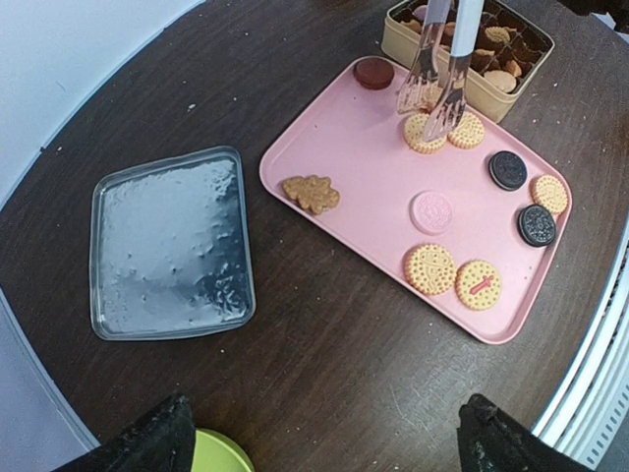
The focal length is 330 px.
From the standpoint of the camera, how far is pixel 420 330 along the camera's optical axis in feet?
0.95

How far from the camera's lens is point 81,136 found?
35.6cm

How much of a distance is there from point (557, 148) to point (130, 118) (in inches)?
21.67

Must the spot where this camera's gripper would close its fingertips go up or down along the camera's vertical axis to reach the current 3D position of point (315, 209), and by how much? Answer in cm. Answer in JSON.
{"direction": "up", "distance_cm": 8.7}

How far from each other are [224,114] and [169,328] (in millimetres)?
242

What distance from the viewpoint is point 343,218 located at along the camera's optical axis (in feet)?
1.03

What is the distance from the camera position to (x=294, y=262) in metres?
0.31

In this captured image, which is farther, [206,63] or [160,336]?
[206,63]

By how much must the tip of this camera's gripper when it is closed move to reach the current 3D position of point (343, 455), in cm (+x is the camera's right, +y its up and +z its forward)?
(1.8, -13.9, 16.9)

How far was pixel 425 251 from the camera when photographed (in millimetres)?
296

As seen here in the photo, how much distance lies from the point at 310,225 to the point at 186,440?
0.25 metres

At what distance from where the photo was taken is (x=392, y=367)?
11.12 inches

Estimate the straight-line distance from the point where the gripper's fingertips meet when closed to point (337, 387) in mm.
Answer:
200

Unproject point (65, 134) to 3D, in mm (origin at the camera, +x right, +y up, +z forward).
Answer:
(-372, 161, 359)

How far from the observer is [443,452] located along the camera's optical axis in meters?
0.26

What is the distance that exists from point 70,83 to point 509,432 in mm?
585

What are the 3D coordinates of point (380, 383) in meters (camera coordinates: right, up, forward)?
(0.052, -0.125, 0.279)

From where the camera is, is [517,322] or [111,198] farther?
[111,198]

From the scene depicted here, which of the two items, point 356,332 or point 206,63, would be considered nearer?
point 356,332

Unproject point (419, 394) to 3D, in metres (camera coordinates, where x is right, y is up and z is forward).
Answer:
(0.088, -0.137, 0.275)

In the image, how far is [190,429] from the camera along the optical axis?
0.09 meters

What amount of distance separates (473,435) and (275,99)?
1.206 feet

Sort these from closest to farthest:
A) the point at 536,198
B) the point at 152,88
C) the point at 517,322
1. the point at 517,322
2. the point at 536,198
3. the point at 152,88

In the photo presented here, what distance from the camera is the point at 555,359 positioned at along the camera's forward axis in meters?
0.28

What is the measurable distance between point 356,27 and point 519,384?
479 mm

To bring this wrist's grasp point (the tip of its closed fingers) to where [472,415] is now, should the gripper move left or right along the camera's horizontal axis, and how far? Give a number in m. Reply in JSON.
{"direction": "right", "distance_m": 0.044}

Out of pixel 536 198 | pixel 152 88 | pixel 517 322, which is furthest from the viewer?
pixel 152 88
